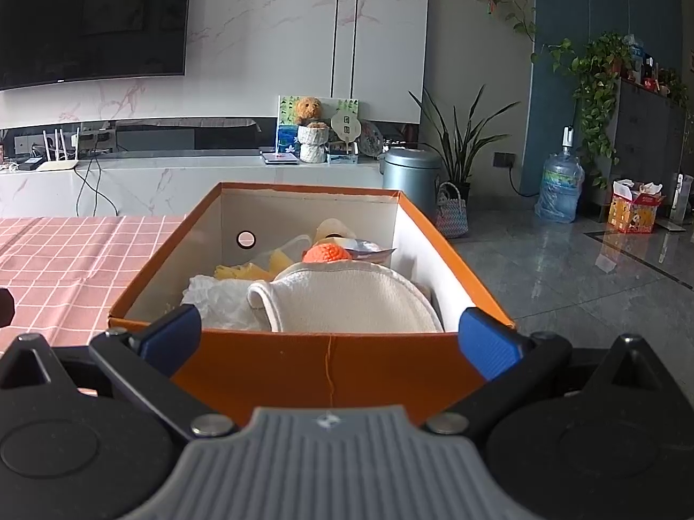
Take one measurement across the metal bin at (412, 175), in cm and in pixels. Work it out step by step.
Real size ~ 22.3 cm
Edge pixels: (382, 181), (436, 187)
Size in the image = sqrt((436 - 382)**2 + (187 - 181)**2) = 54 px
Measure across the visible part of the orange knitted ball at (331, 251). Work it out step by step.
Real size ~ 3.4 cm
Edge pixels: (305, 253), (346, 250)
Size in the image = sqrt((346 - 305)**2 + (253 - 250)**2) = 41 px
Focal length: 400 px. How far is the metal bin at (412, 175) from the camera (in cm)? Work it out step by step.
Distance = focal length * real size / size in the image = 400 * 22.3 / 54 = 165.2 cm
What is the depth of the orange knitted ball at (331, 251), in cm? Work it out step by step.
Distance = focal length * real size / size in the image = 400 * 3.4 / 41 = 33.2 cm
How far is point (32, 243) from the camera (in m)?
0.498
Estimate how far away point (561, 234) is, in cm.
194.0
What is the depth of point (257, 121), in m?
1.828
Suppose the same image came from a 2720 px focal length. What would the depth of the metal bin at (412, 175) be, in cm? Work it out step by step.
Distance = focal length * real size / size in the image = 2720 * 22.3 / 54 = 1123.3 cm
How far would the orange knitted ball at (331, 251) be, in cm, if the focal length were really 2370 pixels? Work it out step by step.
Distance = focal length * real size / size in the image = 2370 * 3.4 / 41 = 196.5 cm
